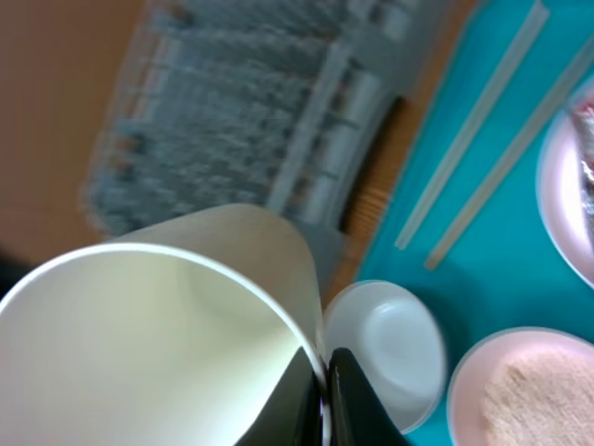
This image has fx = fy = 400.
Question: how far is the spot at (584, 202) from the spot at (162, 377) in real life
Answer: Straight line: 26.4 cm.

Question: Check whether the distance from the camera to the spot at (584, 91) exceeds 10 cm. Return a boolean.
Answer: True

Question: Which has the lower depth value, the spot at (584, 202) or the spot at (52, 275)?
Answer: The spot at (52, 275) is closer to the camera.

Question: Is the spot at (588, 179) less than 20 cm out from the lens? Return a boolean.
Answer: False

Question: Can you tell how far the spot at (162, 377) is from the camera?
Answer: Close to 13.5 cm.

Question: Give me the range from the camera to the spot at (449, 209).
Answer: Around 34.8 cm.

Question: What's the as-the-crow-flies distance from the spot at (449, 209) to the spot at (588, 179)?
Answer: Approximately 11.4 cm.

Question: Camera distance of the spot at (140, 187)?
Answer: Roughly 74.5 cm from the viewpoint.

